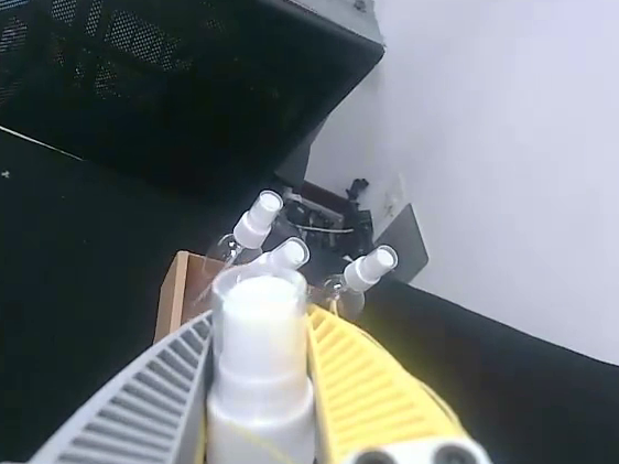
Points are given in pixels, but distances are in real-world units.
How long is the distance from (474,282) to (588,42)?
1.871ft

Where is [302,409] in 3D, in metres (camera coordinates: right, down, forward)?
(-0.002, 0.038, 0.107)

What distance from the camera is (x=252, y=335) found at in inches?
4.11

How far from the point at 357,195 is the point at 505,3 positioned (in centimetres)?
90.3

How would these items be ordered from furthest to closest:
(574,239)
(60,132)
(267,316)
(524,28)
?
(524,28) > (574,239) > (60,132) > (267,316)

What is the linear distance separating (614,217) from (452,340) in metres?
0.492

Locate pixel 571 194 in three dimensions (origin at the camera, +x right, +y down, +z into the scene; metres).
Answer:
(0.508, -0.073, 0.995)

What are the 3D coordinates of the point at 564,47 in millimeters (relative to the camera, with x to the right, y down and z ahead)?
(551, -398, 1100)

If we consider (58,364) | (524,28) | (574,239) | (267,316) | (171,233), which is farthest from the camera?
(524,28)

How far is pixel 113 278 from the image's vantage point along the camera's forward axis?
0.417 meters

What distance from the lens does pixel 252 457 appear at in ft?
0.345

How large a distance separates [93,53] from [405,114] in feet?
4.467

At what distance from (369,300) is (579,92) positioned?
0.753m

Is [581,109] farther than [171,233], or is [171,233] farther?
[581,109]

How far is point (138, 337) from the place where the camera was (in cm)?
38.8

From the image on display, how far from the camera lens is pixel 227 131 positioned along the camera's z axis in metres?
0.678

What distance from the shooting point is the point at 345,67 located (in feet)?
1.931

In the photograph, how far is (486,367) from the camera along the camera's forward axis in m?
0.589

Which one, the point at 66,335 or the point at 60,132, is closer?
the point at 66,335

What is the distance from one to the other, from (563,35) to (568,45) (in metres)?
0.037

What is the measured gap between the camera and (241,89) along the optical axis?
0.619 meters

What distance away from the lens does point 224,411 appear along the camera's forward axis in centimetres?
10.5
